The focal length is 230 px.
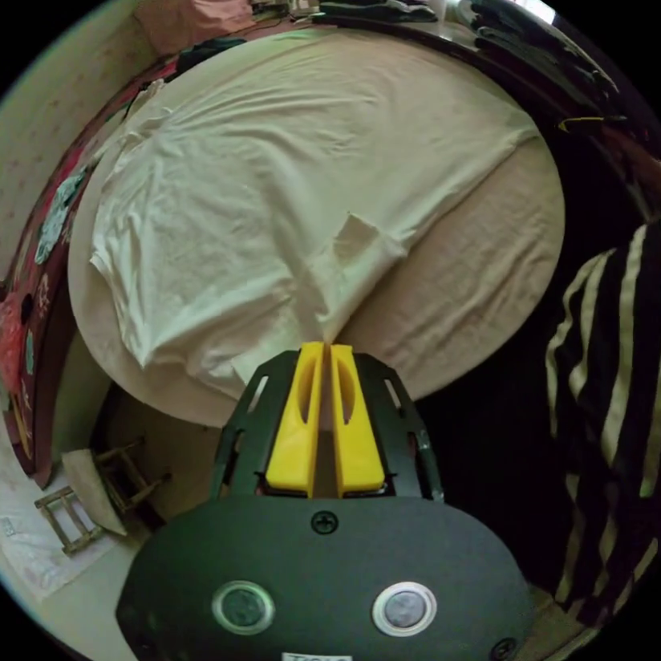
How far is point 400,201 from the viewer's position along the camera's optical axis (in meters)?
0.24

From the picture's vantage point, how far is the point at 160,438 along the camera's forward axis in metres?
1.10

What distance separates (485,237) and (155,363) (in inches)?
17.46

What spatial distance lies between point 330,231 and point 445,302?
148 millimetres

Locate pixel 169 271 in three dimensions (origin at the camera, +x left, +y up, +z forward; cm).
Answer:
(21.1, 8.2, 24.9)

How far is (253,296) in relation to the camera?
240 millimetres

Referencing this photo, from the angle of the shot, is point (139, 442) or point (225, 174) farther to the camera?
point (139, 442)

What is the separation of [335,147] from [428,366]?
30.3cm

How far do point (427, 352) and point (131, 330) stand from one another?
38.1cm

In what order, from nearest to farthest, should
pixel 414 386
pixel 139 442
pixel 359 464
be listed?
1. pixel 359 464
2. pixel 414 386
3. pixel 139 442

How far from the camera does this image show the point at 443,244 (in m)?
0.23

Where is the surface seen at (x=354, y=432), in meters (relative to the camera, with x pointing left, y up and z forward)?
(-0.008, -0.035, 0.073)

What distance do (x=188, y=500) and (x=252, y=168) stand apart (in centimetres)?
178.0

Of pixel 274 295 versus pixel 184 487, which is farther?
pixel 184 487

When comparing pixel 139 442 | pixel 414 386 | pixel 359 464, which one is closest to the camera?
pixel 359 464

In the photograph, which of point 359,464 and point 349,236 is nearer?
point 359,464

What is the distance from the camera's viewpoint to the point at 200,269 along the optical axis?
0.25 meters

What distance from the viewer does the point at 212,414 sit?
0.23 m

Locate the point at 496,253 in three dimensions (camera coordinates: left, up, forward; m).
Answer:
(-0.204, 0.099, 0.227)

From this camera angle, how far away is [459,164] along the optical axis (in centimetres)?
23.8

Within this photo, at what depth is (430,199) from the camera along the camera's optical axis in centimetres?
23.4

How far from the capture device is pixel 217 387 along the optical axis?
0.23 metres

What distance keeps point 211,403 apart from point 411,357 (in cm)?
23.0
